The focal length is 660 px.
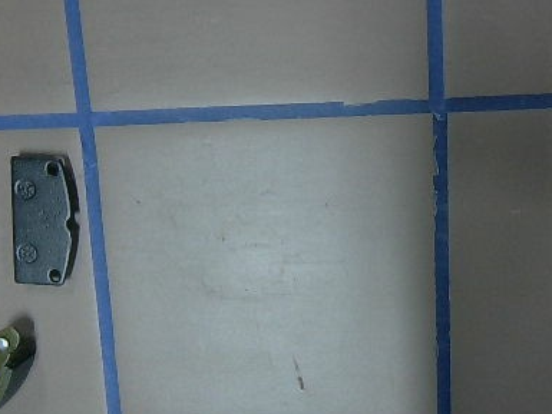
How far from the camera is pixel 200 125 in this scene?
0.463m

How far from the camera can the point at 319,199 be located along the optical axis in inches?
18.07

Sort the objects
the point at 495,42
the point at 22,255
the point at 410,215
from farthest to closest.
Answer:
the point at 22,255
the point at 410,215
the point at 495,42

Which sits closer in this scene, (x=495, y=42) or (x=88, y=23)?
(x=495, y=42)

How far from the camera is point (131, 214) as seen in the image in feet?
1.576

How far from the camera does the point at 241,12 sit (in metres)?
0.446

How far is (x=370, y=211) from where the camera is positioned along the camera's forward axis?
1.493ft

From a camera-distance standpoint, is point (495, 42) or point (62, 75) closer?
point (495, 42)

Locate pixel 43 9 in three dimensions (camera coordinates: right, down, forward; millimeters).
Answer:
(-154, -132, 465)

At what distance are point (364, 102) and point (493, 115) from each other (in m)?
0.087

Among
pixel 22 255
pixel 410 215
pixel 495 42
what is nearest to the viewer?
pixel 495 42

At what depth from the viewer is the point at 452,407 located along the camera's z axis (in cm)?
47.0

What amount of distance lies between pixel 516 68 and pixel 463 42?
0.039m

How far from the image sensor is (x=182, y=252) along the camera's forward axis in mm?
480

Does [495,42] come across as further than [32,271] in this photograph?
No

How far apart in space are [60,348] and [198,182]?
0.162 meters

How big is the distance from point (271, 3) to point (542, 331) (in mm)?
293

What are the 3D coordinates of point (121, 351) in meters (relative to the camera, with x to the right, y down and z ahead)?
(-0.112, 0.105, 0.500)

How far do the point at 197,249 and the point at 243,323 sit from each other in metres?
0.062

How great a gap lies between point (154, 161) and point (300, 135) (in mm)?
103

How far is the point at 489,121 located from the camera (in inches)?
17.04

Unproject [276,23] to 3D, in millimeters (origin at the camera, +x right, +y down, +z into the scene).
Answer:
(0, -122, 443)

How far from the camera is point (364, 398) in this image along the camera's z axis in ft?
1.570
